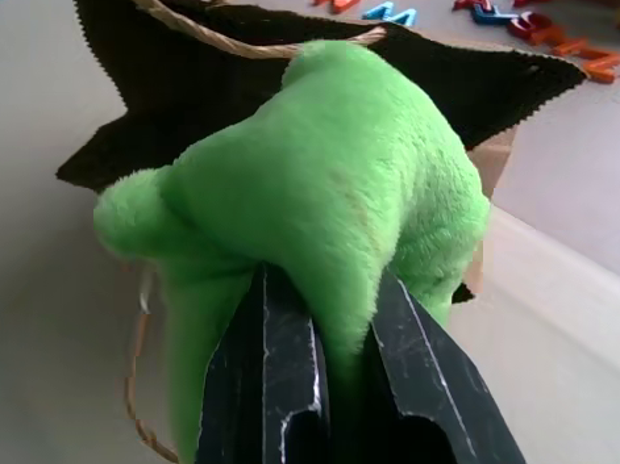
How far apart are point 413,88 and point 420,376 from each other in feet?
0.202

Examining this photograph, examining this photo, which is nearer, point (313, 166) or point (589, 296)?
point (313, 166)

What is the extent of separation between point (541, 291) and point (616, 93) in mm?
229

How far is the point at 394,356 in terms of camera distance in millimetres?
66

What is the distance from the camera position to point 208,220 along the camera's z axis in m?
0.089

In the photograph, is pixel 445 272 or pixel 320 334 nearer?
pixel 320 334

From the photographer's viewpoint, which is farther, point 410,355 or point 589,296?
point 589,296

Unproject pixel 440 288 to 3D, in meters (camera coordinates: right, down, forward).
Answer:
(0.028, 0.012, 0.116)

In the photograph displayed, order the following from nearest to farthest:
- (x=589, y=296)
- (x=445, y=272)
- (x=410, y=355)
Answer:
(x=410, y=355), (x=445, y=272), (x=589, y=296)

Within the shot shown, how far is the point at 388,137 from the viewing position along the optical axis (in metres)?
0.087

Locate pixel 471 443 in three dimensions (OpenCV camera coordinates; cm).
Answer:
(1.8, 2.4, 6.0)

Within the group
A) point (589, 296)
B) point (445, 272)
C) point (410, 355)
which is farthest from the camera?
point (589, 296)

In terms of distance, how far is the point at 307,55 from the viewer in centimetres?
10.9

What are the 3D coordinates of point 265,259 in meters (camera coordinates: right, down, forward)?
(-0.007, 0.004, 0.083)

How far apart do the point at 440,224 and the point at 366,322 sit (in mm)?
40

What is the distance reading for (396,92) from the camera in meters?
0.097

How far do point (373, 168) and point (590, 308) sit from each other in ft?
0.806

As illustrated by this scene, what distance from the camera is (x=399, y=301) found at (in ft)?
0.242

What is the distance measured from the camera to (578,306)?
279 mm

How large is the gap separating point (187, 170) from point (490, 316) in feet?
0.721

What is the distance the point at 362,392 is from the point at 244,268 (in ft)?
0.106

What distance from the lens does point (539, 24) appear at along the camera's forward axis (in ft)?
1.603

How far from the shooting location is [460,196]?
0.105 metres
